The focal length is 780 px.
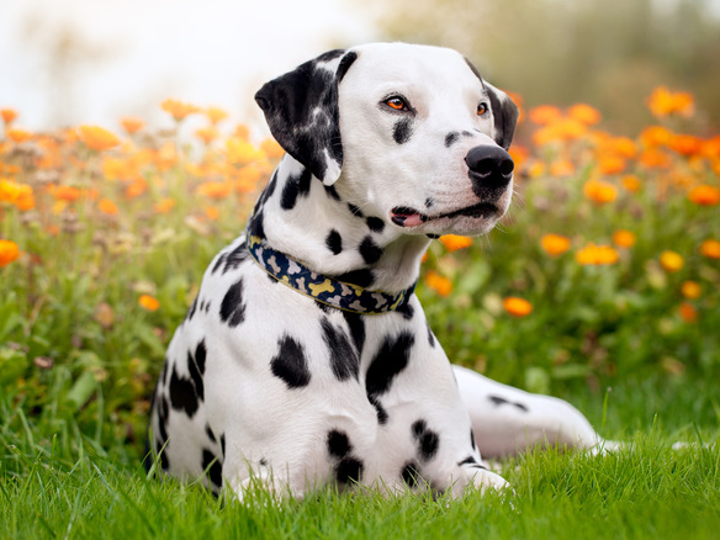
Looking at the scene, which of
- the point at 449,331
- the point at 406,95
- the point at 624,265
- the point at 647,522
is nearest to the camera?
the point at 647,522

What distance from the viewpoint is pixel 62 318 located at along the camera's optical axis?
4111mm

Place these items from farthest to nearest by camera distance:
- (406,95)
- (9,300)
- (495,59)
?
(495,59), (9,300), (406,95)

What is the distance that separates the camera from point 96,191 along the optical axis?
4.82 meters

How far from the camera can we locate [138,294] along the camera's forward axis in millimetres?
4456

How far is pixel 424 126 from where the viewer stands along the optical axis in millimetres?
2533

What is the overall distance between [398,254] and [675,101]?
444 centimetres

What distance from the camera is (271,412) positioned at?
8.26ft

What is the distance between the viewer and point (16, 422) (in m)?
3.55

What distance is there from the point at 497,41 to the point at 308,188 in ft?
89.3

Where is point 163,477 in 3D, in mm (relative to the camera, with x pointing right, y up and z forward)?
(-757, -800, 3026)

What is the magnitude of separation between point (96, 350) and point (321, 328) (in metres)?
2.00

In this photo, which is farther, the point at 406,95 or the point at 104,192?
the point at 104,192

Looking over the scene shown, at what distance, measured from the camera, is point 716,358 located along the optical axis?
19.1 feet

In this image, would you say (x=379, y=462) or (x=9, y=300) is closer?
(x=379, y=462)

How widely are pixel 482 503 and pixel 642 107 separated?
888 inches

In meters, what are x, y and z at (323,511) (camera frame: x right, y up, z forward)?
(-0.11, -0.75, 2.43)

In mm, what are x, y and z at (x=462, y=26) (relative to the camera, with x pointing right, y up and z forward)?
(3477, 8220, 26400)

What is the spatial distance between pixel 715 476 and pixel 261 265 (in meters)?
1.72

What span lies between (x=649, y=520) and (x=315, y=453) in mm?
1025

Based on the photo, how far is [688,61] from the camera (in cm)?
2661

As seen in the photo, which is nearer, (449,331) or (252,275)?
(252,275)

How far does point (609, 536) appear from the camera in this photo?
2090 mm
